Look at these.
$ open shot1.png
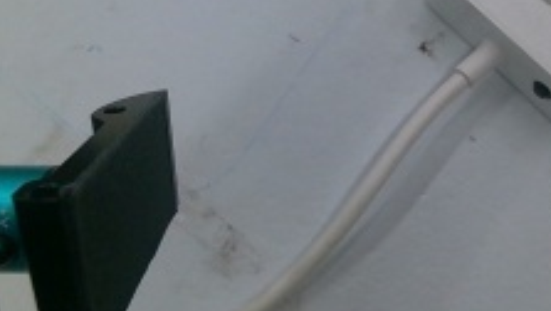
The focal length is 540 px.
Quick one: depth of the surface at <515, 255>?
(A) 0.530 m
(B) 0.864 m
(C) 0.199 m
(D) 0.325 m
C
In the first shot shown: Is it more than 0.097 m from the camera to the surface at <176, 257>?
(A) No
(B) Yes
B
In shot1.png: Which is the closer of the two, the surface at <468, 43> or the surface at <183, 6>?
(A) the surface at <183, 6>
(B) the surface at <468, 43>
B
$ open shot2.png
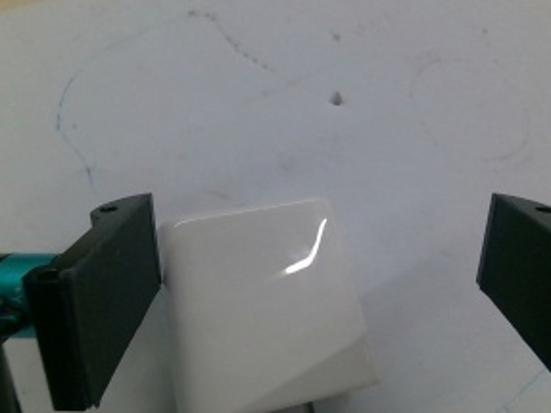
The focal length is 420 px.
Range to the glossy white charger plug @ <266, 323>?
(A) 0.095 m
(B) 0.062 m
A
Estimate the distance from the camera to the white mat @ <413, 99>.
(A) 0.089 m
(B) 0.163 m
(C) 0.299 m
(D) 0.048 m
B
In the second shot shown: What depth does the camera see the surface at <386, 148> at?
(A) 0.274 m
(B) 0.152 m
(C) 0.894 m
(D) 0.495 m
B
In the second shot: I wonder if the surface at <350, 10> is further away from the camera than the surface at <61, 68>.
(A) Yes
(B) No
A
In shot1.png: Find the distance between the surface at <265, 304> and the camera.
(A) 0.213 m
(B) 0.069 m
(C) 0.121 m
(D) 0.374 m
A
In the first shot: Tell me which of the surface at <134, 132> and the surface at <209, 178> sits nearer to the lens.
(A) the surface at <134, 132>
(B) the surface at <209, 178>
A
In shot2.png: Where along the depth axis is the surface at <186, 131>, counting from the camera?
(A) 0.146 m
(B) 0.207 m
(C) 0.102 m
A
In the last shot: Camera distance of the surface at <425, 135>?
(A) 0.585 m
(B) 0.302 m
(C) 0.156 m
C
